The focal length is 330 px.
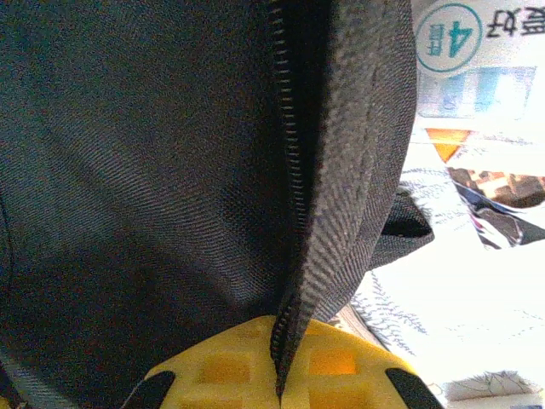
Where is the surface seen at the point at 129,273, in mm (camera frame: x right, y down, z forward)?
(-68, 32, 154)

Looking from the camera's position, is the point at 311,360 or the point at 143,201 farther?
the point at 143,201

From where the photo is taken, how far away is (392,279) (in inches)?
7.05

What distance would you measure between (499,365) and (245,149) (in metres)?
0.167

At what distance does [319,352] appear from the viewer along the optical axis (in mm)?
71

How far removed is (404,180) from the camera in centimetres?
15.5

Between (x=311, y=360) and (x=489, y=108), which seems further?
(x=489, y=108)

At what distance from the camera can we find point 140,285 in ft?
0.498

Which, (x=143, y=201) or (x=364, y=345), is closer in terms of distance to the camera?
(x=364, y=345)

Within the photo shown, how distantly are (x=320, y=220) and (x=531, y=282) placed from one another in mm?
132

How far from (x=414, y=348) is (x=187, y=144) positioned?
0.548 ft

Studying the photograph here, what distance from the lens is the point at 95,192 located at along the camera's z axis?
15.1cm

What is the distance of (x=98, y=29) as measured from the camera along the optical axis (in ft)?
0.441

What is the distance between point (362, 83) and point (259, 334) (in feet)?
0.197

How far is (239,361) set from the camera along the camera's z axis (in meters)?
0.071

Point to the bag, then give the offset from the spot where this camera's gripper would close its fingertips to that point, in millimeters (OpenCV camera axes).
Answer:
(128, 170), offset (-62, -49, 44)

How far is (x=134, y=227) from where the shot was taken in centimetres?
14.5

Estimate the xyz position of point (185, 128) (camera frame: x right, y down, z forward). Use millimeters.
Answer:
(-34, -28, 125)
